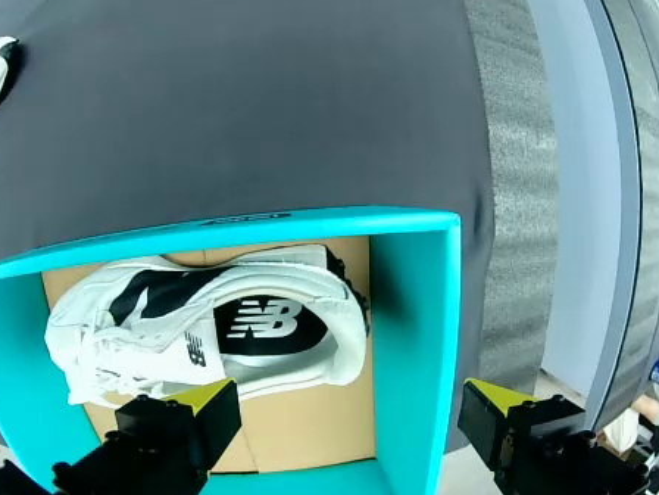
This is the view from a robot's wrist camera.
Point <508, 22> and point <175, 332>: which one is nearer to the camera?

point <175, 332>

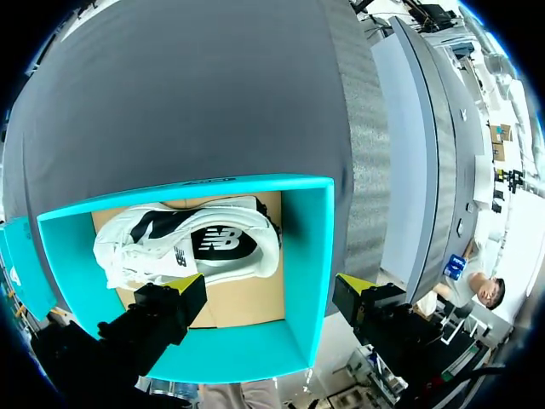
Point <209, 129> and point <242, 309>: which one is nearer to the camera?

point <209, 129>

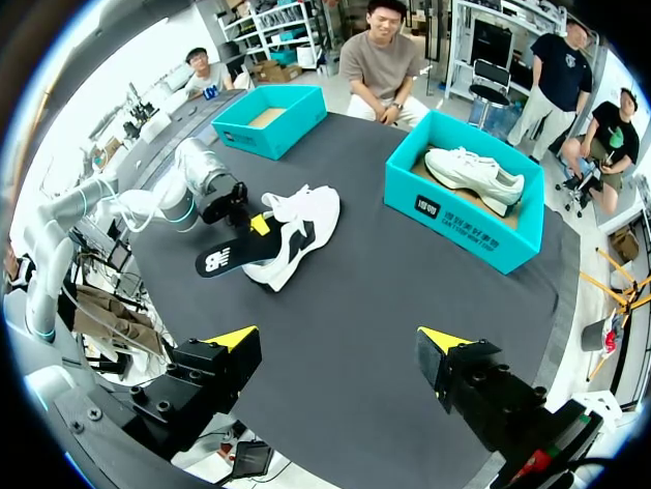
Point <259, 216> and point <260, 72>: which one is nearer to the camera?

point <259, 216>

